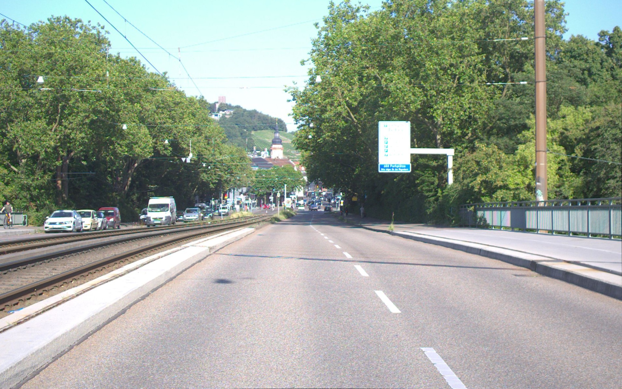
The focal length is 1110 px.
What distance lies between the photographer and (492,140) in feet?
202

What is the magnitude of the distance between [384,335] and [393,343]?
68 cm

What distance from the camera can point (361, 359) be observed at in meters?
9.70

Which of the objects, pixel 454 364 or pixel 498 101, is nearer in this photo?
pixel 454 364

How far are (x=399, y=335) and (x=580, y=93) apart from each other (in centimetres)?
4983

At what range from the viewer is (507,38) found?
2658 inches

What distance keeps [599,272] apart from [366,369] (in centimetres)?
977

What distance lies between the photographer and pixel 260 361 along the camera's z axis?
941 centimetres

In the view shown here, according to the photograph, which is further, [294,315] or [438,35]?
[438,35]

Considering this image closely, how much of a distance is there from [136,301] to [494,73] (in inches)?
2212

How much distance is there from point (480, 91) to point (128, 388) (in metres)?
64.7

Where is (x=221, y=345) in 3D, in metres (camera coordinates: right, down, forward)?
(-0.82, 1.44, 10.42)

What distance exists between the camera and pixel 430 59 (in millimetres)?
67667

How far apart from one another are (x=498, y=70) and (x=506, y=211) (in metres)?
23.2

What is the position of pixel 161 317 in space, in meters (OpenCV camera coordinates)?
(-1.68, 1.43, 12.62)

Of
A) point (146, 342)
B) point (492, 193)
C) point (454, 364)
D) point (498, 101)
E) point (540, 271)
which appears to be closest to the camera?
point (454, 364)

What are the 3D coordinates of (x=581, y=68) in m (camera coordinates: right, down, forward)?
(15.10, -6.72, 61.57)

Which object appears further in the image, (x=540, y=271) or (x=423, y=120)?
(x=423, y=120)

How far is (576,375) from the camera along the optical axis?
29.5 feet

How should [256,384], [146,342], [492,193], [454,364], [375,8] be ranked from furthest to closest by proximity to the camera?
[375,8] > [492,193] > [146,342] > [454,364] > [256,384]

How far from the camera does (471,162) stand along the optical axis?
59.8 m

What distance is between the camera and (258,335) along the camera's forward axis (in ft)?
36.2

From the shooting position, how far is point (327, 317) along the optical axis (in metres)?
12.8
